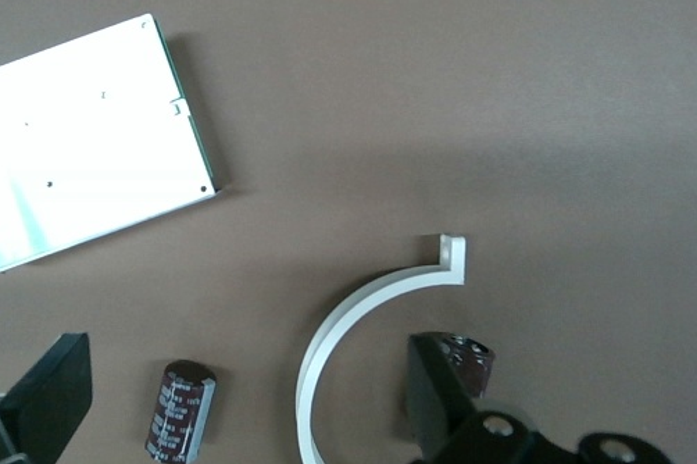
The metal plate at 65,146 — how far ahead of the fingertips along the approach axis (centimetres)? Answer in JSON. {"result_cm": 11.4}
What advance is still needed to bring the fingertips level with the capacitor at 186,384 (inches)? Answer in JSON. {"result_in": 4.7}
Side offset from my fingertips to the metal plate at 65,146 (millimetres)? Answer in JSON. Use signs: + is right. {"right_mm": -100}
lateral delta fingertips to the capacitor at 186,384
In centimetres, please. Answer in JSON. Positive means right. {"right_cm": -4.1}
